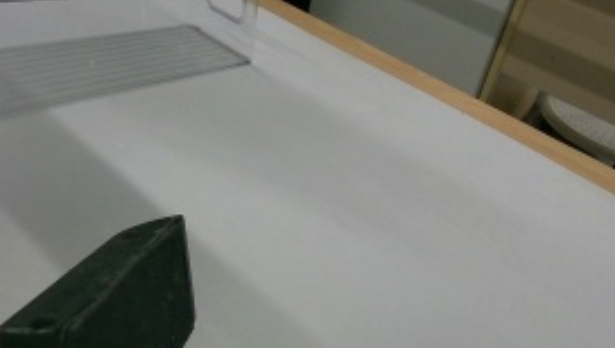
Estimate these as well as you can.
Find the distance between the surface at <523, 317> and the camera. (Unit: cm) About 25.0cm
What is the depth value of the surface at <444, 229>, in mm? About 304mm
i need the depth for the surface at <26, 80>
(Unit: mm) About 356mm
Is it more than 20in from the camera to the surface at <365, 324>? No
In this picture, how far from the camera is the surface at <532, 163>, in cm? About 39.1cm
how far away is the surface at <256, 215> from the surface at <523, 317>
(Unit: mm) About 160mm
